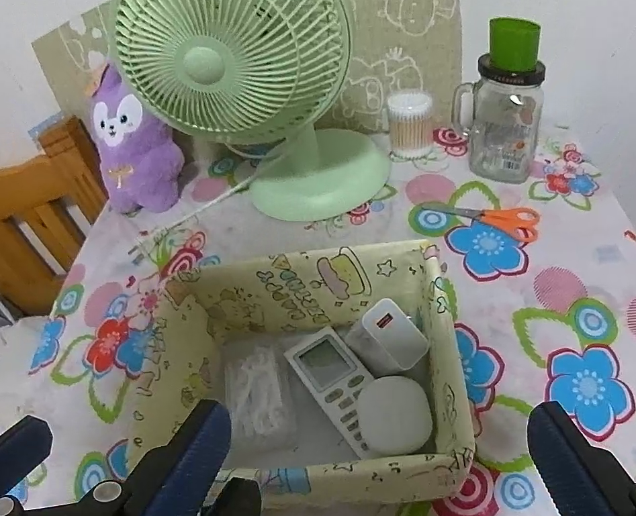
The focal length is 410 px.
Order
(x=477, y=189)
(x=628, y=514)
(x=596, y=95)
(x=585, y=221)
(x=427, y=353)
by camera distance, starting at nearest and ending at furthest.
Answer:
(x=628, y=514) → (x=427, y=353) → (x=585, y=221) → (x=477, y=189) → (x=596, y=95)

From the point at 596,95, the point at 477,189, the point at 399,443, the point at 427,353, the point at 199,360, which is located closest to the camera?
the point at 399,443

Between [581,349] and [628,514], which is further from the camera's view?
[581,349]

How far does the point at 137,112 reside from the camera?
18.50 inches

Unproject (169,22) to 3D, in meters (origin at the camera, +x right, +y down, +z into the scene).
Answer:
(-0.120, -0.182, 0.268)

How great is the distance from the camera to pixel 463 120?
1.754 ft

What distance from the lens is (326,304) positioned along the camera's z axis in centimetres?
31.2

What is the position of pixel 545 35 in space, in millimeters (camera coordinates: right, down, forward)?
(285, -305, 428)

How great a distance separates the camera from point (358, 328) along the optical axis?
274 millimetres

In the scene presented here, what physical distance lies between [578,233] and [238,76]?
1.177ft

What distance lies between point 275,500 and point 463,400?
0.123 metres

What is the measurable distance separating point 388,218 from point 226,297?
0.204 m

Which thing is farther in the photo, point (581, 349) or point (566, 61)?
point (566, 61)

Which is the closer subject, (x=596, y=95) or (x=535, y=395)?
(x=535, y=395)

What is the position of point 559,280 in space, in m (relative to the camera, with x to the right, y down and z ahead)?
(0.223, 0.017, 0.336)

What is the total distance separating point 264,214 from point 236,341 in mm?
186

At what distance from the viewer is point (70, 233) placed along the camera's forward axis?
0.696 meters

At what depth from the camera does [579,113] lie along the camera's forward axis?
1.652ft

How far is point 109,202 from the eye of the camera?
60.3 centimetres

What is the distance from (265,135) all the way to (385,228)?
0.155m

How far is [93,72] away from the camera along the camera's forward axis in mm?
496

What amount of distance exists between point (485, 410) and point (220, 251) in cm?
32.0

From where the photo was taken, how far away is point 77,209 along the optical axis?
68.9 cm
